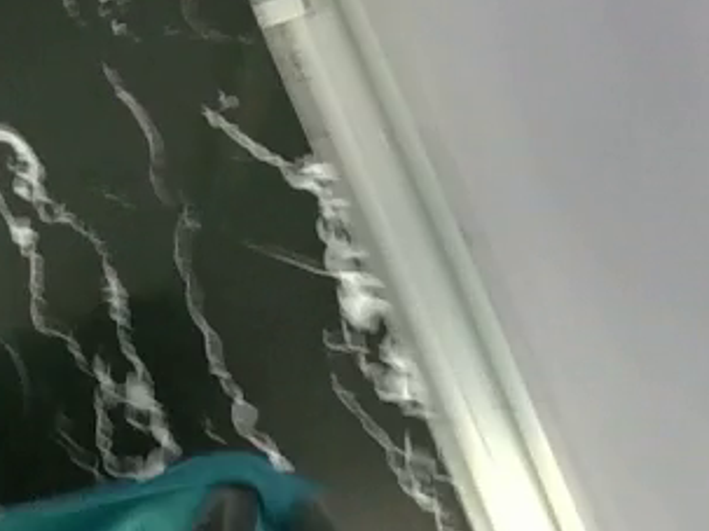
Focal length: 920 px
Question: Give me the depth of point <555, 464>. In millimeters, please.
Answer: About 355 mm.

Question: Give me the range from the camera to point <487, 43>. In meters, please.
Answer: About 0.325 m.

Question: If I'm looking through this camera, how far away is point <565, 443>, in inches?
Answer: About 14.0 in.

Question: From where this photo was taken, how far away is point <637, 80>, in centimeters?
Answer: About 26.7 cm.

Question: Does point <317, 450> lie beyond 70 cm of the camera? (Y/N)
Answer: N.

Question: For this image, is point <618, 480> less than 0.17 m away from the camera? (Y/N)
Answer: N.

